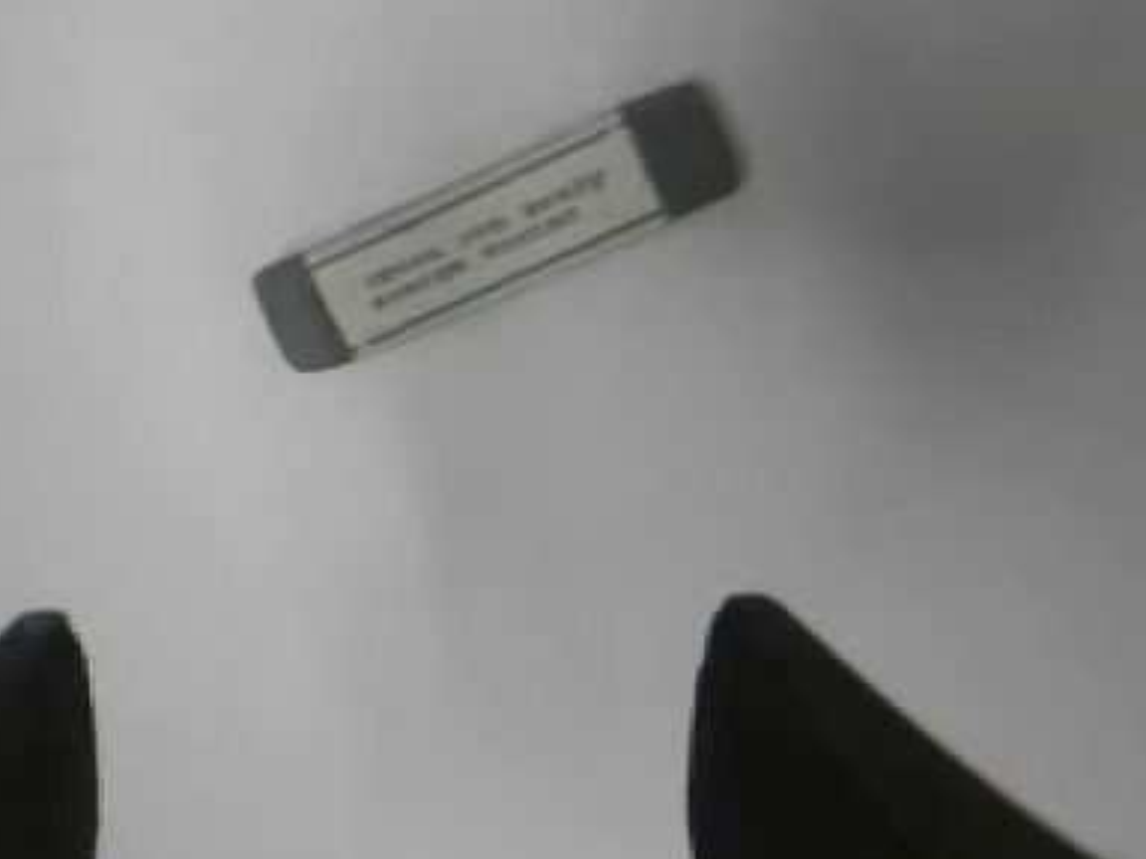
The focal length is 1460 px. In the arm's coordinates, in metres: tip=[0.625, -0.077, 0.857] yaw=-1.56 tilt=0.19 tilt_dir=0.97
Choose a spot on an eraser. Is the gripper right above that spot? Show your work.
Eraser: pixel (502, 228)
Going straight down, the gripper lands at: (481, 419)
Gap right in the picture ≈ 0.002 m
Gap up in the picture ≈ 0.027 m
Picture right, in the arm's axes = (cos(yaw), sin(yaw)) = (cos(-1.56), sin(-1.56)) = (0.011, -1.000)
Picture up, in the arm's axes = (-sin(yaw), cos(yaw)) = (1.000, 0.011)
Move = gap right × picture right + gap up × picture up = 0.002 × (0.011, -1.000) + 0.027 × (1.000, 0.011) = (0.027, -0.002) m
Goal = tip + move = (0.625, -0.077) + (0.027, -0.002) = (0.652, -0.079) m
Length of the move = √(0.027² + (-0.002)²) = 0.027 m
Lined up (within 0.02 m)? 0.027 ≥ 0.02, so no
